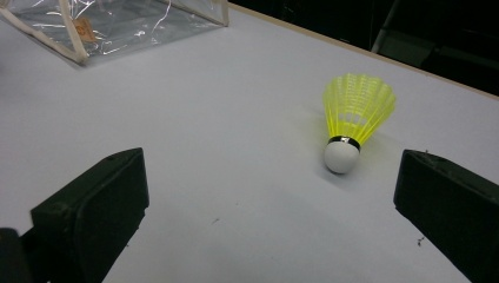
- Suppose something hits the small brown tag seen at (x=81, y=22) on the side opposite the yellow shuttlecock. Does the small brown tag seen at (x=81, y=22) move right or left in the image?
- Right.
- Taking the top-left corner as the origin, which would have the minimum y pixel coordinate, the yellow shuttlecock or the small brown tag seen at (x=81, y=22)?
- The small brown tag.
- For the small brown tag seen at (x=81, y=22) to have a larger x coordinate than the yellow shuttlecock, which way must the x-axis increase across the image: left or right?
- Left.
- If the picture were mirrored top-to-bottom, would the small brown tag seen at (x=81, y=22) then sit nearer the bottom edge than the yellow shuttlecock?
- Yes.
